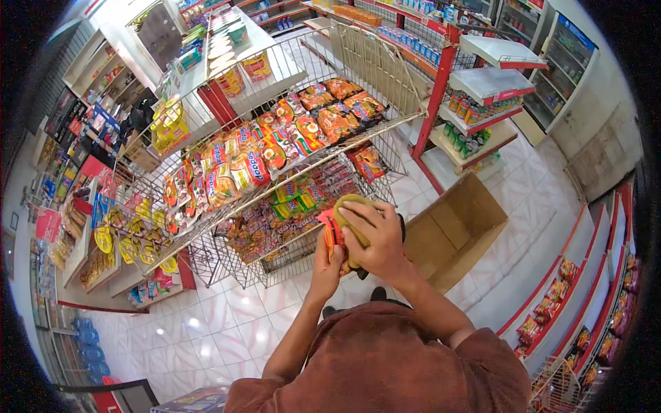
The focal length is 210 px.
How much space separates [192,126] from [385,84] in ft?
2.110

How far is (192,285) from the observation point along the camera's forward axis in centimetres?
149.1

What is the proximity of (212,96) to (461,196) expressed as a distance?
3.567ft

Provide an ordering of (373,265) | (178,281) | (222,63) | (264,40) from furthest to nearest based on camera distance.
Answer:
(178,281)
(264,40)
(222,63)
(373,265)

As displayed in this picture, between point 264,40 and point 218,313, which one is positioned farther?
point 218,313

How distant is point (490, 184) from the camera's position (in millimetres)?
1569

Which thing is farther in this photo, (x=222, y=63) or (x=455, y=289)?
(x=455, y=289)

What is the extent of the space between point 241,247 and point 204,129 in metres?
0.670

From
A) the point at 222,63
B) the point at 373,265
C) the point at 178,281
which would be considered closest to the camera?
the point at 373,265

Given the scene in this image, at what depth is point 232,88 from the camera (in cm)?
58.7

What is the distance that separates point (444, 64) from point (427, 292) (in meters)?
1.102

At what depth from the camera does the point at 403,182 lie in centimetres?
154.8

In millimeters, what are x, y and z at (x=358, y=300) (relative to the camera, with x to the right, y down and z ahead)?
(204, 574, 1255)

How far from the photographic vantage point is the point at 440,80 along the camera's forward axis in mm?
866

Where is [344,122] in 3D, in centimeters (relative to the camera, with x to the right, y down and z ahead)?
(5.0, -24.8, 55.6)

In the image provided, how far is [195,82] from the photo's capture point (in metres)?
0.750

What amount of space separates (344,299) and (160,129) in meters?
1.392

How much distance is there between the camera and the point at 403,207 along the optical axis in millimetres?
1581

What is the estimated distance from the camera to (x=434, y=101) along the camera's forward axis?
1.007 m

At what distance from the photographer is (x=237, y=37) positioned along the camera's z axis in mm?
775

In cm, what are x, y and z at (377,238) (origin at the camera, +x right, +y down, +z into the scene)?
(8.0, 4.3, 32.2)

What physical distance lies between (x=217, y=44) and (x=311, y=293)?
1162 millimetres

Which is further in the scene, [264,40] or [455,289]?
[455,289]
